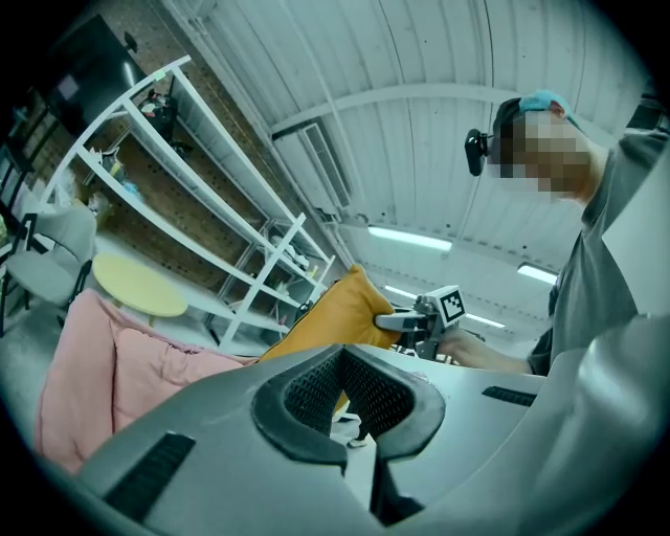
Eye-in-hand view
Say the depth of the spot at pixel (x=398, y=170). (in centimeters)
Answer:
168.7 centimeters
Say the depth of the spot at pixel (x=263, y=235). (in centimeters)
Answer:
203.6 centimeters
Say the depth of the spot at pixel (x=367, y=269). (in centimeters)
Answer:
468.7 centimeters
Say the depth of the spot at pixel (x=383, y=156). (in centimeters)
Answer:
161.3 centimeters
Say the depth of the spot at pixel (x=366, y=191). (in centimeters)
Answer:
223.6 centimeters
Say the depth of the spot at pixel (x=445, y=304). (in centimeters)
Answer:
27.5 centimeters
